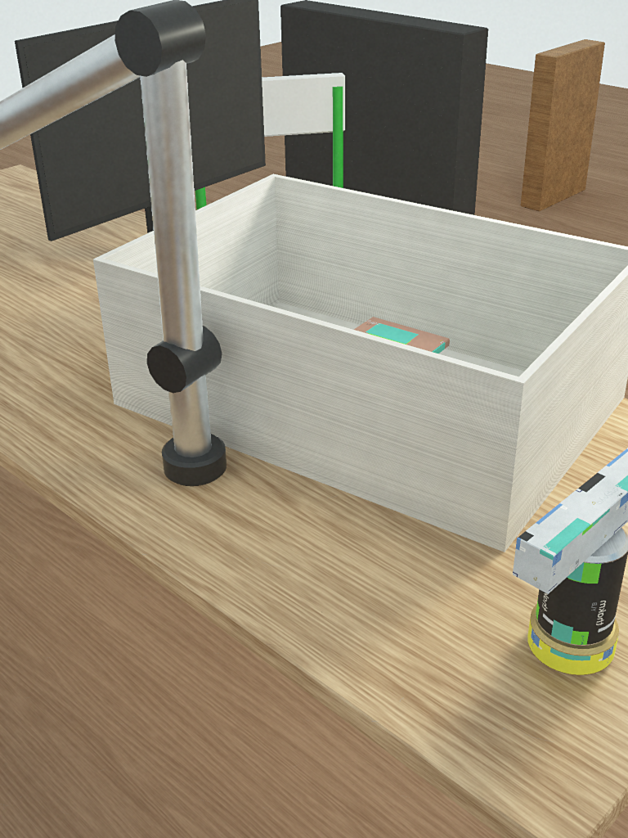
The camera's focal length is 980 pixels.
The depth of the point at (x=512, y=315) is 4.7 feet.
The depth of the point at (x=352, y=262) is 5.0 feet.
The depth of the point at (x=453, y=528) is 3.7 feet.
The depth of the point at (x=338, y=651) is 3.2 feet.
